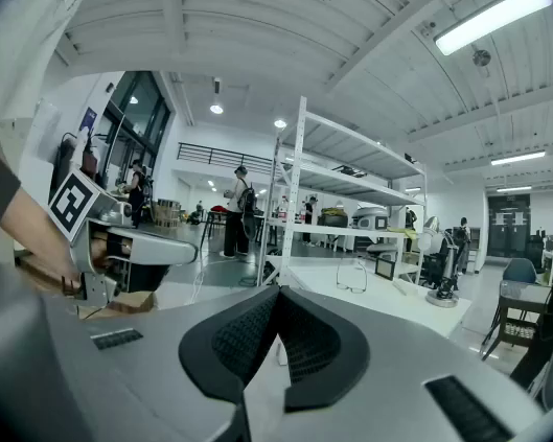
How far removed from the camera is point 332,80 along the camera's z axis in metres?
1.433

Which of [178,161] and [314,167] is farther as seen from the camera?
[178,161]

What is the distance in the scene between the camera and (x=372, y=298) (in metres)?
0.570

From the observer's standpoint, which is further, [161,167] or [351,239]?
[161,167]

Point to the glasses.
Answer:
(353, 289)

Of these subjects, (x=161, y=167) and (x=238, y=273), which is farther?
(x=161, y=167)

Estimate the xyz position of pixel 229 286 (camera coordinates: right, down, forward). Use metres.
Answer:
(-0.482, 0.682, 1.555)

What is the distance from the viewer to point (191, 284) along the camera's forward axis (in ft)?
4.752

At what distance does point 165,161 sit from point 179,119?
191.1 cm

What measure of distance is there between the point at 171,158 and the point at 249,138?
3.438m

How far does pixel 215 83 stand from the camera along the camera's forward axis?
356.3cm

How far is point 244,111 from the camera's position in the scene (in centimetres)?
505.3

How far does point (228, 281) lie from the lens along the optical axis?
1.669m

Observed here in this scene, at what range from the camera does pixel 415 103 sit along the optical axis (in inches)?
56.97

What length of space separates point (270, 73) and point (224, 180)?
538.3 centimetres

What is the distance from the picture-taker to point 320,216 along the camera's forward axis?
63.33 inches

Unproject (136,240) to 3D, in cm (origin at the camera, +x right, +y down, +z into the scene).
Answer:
(-14.5, 2.4, 13.4)

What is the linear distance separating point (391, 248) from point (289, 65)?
259.2 centimetres
